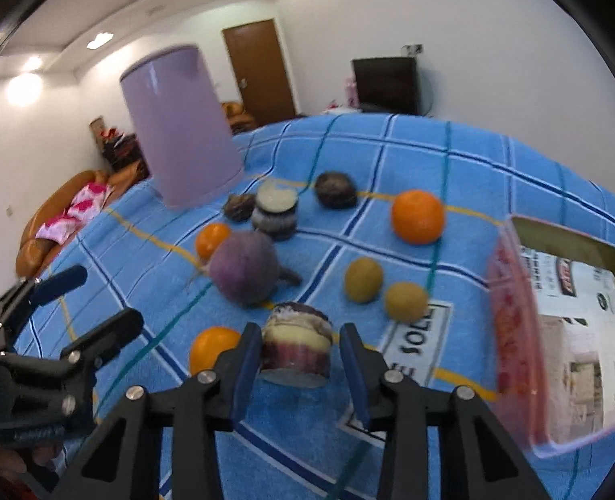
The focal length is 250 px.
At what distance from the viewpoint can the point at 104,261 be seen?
0.812 ft

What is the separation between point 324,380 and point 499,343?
107mm

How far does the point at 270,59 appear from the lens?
10.694 feet

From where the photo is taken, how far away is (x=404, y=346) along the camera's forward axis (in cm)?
12.1

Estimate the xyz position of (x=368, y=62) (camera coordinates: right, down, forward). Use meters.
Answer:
(0.490, -1.478, 1.484)

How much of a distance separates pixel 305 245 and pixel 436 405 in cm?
16.0

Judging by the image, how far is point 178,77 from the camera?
0.212m

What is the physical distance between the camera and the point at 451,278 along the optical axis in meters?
0.150

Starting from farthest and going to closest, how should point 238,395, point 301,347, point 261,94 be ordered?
point 261,94 → point 301,347 → point 238,395

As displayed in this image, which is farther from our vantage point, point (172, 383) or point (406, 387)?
point (172, 383)

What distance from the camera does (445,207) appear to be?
0.205m

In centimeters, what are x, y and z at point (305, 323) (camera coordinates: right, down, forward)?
(-0.1, 3.2, 10.4)

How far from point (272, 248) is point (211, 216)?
14.9 cm

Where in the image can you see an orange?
[213, 349]

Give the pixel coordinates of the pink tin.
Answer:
[515,335]

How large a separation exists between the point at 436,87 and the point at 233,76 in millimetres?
3514

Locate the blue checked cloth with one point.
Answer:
[290,444]

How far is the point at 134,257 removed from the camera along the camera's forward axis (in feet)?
0.784

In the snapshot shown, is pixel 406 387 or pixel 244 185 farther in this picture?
pixel 244 185

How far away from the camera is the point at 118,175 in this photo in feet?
8.515
